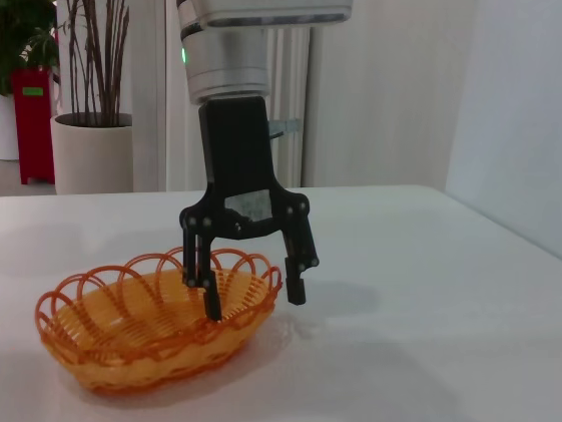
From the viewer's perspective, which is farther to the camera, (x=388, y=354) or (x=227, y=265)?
(x=227, y=265)

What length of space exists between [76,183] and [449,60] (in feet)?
4.75

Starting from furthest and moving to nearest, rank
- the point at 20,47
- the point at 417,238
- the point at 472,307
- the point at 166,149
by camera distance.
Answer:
the point at 20,47 > the point at 166,149 > the point at 417,238 > the point at 472,307

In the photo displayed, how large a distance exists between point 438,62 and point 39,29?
2122mm

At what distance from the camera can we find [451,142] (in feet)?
2.68

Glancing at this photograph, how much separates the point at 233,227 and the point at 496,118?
1.473 ft

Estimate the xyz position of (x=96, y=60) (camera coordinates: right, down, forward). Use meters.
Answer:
(-0.622, -0.508, 2.054)

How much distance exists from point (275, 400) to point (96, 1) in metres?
1.93

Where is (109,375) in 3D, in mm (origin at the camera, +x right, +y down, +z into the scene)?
(-98, 94, 348)

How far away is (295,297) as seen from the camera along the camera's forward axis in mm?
428

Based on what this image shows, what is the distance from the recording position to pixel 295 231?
39.8cm

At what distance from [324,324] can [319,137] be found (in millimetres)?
1424

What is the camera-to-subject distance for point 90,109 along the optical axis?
2251 mm

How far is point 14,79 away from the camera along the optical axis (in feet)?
8.81

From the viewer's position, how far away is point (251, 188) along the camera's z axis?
15.11 inches

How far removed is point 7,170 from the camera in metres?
2.98

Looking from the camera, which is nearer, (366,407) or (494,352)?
(366,407)

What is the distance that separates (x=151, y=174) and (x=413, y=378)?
1658 mm

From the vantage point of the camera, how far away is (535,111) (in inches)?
25.62

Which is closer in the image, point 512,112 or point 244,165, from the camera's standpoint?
point 244,165

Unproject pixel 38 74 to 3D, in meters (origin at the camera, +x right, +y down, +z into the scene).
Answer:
(-1.067, -0.601, 2.686)

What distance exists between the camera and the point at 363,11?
148.2cm

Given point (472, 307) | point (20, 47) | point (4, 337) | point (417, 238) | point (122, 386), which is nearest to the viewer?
point (122, 386)
